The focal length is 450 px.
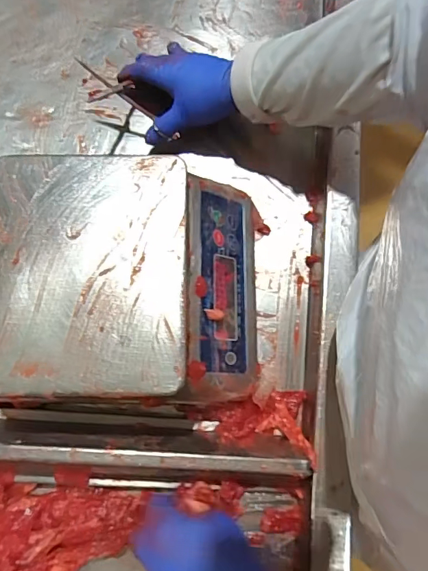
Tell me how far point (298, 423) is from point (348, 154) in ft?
1.036

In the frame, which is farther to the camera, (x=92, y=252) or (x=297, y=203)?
(x=297, y=203)

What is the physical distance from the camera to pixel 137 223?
41.7 centimetres

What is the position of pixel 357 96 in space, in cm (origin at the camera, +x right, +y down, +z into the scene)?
(13.5, -18.0, 42.3)

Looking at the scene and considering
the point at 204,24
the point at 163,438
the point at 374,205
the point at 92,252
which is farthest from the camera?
the point at 374,205

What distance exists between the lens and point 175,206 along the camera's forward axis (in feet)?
1.402

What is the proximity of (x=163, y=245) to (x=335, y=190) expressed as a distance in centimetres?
22.8

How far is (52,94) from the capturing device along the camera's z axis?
0.587m

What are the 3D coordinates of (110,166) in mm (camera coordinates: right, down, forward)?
(-101, -117, 433)

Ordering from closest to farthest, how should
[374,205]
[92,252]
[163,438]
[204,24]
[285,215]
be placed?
1. [92,252]
2. [163,438]
3. [285,215]
4. [204,24]
5. [374,205]

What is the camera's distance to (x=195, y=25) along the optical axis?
1.998 ft

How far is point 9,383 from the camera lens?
0.381 meters

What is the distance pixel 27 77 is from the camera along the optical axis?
1.925 feet

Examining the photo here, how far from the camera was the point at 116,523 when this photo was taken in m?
0.461

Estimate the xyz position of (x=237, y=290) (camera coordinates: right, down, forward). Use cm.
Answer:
(2.4, 0.4, 47.7)

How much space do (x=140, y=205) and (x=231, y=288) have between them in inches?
5.03

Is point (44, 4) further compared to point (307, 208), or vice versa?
point (44, 4)

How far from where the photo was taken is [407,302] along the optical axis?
0.260 meters

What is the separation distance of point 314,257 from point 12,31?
1.667ft

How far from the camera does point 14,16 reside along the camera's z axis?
0.607 metres

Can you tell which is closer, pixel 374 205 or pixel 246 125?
pixel 246 125

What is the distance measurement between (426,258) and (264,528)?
34.5 centimetres

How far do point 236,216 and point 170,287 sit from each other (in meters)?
0.131
